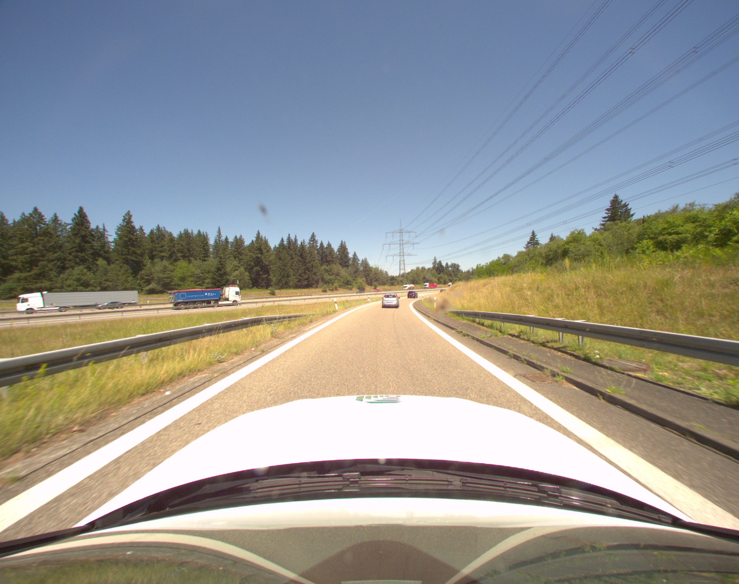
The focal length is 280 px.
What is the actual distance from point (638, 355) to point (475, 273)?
169 ft

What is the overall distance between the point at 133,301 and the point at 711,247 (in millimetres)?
86422

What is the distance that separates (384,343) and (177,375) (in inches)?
205

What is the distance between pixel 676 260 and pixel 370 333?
12.7 metres

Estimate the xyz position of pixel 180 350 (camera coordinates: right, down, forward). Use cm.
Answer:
(-436, 132, 619)

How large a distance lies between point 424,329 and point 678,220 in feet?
206

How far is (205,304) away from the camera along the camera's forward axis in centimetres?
5155

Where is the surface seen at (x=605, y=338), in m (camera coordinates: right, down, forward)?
(4.32, 0.90, 5.19)

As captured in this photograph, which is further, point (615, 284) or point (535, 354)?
point (615, 284)

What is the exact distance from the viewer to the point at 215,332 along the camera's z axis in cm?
720

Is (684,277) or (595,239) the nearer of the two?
(684,277)

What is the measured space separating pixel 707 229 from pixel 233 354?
19.7m

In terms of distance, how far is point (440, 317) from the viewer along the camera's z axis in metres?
15.9

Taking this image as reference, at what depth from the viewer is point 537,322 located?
737 centimetres

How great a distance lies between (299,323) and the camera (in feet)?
43.9

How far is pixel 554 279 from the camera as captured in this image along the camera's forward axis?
1471 centimetres

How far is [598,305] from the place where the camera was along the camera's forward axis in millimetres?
9836

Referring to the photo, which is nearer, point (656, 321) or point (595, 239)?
point (656, 321)

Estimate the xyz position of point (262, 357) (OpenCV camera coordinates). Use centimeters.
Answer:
(-270, 159, 663)

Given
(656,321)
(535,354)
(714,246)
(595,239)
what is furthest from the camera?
(595,239)

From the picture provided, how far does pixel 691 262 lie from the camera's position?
10.2 m

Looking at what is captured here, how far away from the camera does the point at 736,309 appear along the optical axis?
6.57m

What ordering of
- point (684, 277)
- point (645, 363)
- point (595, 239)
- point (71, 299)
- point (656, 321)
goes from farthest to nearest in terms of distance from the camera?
point (595, 239), point (71, 299), point (684, 277), point (656, 321), point (645, 363)
